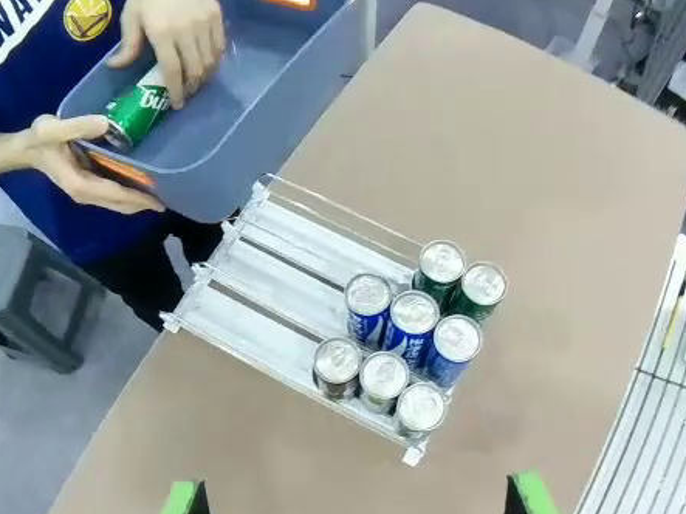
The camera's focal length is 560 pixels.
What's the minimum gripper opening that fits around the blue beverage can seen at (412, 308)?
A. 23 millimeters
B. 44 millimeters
B. 44 millimeters
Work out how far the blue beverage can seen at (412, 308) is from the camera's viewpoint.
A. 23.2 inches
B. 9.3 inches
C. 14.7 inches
A. 23.2 inches
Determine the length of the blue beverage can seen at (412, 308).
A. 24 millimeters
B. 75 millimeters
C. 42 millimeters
B. 75 millimeters
